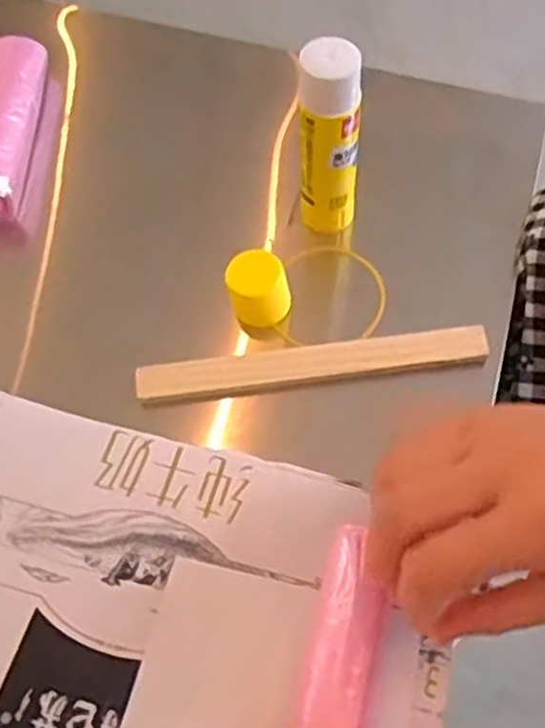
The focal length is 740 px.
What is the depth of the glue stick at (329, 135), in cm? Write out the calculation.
Opposite edges: (329, 37), (329, 234)
Actual span ≈ 9.9 cm
Span in the image = 234 - 37 = 197 px
Distance = focal length · actual span / span in the image = 740 · 9.9 / 197 = 37.2 cm
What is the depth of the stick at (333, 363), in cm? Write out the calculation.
Opposite edges: (135, 387), (487, 343)
Actual span ≈ 17.6 cm
Span in the image = √((487 - 135)² + (387 - 343)²) = 355 px
Distance = focal length · actual span / span in the image = 740 · 17.6 / 355 = 36.7 cm
